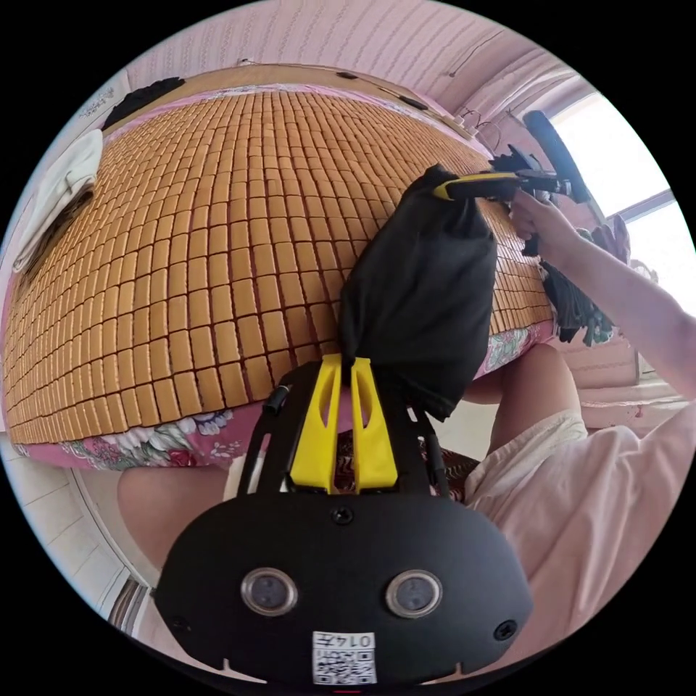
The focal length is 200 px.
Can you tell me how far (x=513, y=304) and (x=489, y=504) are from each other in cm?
42.3

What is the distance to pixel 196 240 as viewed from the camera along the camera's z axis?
188 millimetres

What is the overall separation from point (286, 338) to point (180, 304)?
0.133 metres

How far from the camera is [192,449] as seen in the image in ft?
0.582

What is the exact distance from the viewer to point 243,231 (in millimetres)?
210

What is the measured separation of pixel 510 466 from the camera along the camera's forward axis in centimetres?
24.1

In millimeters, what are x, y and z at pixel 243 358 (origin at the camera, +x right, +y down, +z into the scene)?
(-112, 4, 196)

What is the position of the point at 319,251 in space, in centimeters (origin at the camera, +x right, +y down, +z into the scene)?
(-4.2, -13.3, 24.3)

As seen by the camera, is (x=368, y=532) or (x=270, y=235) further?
(x=270, y=235)

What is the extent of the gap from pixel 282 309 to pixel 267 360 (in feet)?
0.194

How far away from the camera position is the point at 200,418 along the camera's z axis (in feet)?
0.575

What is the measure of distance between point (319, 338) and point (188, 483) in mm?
255

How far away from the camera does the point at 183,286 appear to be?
180 millimetres

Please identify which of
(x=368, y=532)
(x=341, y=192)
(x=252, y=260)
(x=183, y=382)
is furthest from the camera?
(x=341, y=192)

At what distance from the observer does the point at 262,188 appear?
22.5 centimetres

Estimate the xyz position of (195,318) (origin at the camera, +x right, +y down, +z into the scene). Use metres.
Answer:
(-0.171, -0.040, 0.183)

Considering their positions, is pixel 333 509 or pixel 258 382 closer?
pixel 333 509

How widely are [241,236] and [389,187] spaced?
0.944 ft

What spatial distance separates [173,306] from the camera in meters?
0.174

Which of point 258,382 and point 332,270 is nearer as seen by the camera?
point 258,382

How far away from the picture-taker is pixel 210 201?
0.198 meters

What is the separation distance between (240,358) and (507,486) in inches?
15.42

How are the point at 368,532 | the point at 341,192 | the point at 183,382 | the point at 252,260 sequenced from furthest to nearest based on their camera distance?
the point at 341,192 → the point at 252,260 → the point at 183,382 → the point at 368,532
